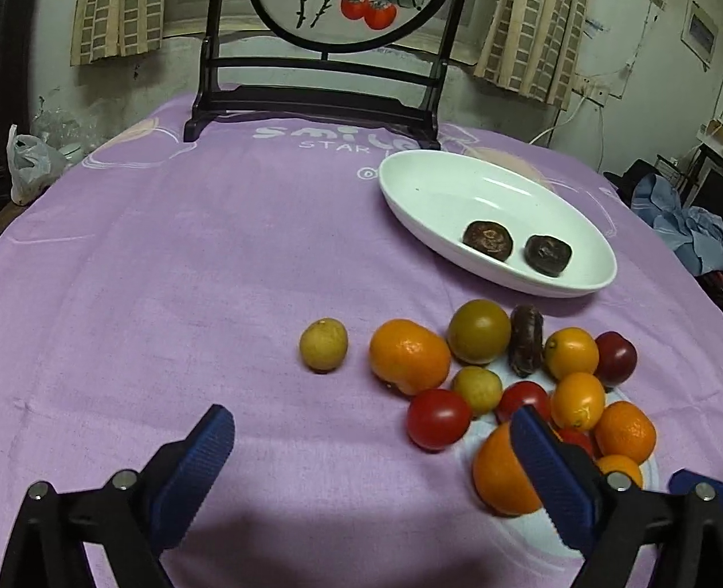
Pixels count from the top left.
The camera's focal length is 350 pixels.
pixel of the purple tablecloth = (141, 287)
pixel (613, 231) vs pixel (145, 243) depth delta = 0.19 m
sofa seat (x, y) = not visible
white plate pixel = (428, 172)
